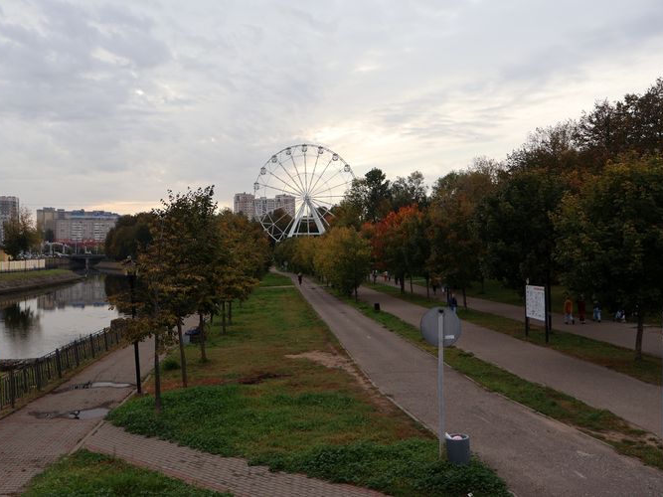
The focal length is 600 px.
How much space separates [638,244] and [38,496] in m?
15.8

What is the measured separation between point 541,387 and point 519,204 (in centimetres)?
1233

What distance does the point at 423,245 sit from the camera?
45.8m

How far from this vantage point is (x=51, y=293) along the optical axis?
7660 cm

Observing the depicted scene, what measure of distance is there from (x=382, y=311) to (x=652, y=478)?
29263 millimetres

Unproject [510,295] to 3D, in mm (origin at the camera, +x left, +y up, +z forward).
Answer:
(-13436, -3549, 45439)

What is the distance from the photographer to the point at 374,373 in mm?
18315

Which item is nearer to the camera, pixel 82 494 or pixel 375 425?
pixel 82 494

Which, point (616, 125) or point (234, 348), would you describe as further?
point (616, 125)

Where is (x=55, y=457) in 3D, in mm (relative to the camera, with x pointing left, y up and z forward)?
(5216, -3951, 11401)

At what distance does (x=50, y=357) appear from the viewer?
823 inches

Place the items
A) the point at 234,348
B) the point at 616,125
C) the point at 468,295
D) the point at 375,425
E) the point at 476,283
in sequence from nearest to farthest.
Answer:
the point at 375,425
the point at 234,348
the point at 616,125
the point at 468,295
the point at 476,283

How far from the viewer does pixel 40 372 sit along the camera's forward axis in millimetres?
18821

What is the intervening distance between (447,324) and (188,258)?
9491mm

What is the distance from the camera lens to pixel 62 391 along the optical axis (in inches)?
721

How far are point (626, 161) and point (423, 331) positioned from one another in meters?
14.3

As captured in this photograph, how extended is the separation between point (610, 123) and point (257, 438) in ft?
107

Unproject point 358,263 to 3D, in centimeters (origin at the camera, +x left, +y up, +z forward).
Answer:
(-216, -124, 4860)

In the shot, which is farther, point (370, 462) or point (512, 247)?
point (512, 247)

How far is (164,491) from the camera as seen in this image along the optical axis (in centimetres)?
872

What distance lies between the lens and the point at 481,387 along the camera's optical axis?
15.9m

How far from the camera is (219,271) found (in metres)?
19.9

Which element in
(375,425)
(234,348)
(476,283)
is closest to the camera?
(375,425)
